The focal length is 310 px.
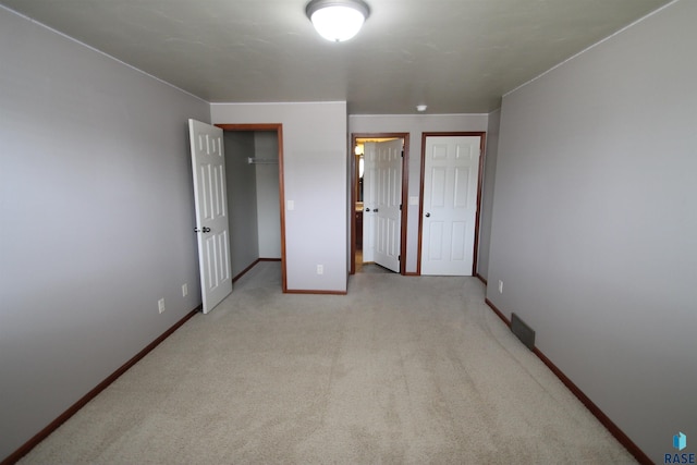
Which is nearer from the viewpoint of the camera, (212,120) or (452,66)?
(452,66)

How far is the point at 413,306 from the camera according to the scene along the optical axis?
139 inches

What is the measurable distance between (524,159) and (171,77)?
3.09m

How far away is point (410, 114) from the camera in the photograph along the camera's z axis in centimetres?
428

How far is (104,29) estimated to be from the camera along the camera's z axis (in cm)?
177

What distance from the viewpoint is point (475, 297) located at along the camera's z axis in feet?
12.5

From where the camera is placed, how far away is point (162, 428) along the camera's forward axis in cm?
180

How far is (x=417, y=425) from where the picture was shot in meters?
1.83

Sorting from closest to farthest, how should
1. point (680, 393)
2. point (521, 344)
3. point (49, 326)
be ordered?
point (680, 393) → point (49, 326) → point (521, 344)

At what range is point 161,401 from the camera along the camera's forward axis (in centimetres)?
202

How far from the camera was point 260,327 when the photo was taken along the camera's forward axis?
9.99 ft

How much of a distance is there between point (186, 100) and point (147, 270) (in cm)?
169

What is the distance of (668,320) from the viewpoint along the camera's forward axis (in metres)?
1.46

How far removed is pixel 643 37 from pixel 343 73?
5.92ft

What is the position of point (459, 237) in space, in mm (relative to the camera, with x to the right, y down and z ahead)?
(1608, 79, 4574)

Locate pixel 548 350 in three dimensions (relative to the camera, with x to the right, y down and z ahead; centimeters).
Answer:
(152, 89, 239)

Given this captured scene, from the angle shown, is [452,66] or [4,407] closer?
[4,407]

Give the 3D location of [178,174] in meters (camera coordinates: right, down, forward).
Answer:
(-1.61, -0.55, 2.98)

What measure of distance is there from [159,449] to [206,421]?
25 cm

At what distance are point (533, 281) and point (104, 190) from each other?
329cm

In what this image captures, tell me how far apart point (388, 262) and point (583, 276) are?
3.02 m

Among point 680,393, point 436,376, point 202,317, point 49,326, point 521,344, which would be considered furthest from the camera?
point 202,317
